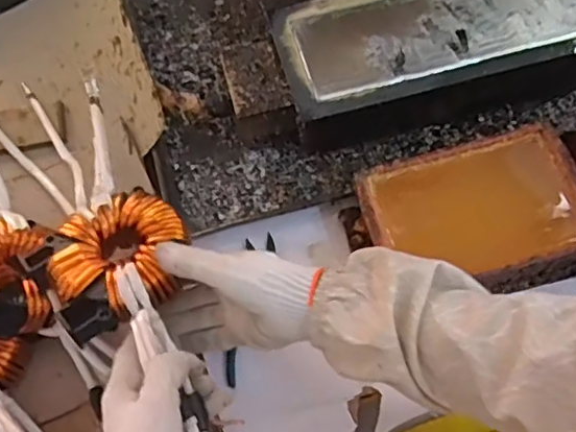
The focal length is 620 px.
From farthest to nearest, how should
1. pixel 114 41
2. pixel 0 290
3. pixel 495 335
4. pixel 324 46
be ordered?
pixel 114 41 > pixel 324 46 > pixel 0 290 > pixel 495 335

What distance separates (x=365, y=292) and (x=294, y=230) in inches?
7.72

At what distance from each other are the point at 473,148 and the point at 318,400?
0.911 feet

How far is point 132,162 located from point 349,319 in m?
0.336

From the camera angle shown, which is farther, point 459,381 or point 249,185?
point 249,185

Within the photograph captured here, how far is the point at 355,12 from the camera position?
642 mm

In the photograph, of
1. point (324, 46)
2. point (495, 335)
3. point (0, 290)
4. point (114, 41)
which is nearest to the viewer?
point (495, 335)

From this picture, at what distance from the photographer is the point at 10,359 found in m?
0.579

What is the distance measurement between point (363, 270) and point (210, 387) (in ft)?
0.494

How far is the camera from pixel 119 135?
676 millimetres

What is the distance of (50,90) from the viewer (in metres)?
0.734

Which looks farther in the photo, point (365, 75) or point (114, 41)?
point (114, 41)

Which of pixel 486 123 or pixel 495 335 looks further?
pixel 486 123

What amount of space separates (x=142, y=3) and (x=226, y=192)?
11.17 inches

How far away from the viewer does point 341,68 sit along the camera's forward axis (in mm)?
614

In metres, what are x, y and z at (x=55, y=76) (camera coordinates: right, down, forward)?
(-0.272, -0.163, 0.735)

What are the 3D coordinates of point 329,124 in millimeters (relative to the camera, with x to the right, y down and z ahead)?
(44, -97, 661)

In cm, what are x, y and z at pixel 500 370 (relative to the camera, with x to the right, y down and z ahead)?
(13.1, 9.6, 38.3)

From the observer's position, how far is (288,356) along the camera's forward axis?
577 mm

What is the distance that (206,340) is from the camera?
0.556m

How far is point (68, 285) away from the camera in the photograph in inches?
20.71

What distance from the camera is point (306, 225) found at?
0.632 metres

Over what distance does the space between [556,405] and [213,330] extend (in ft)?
0.947
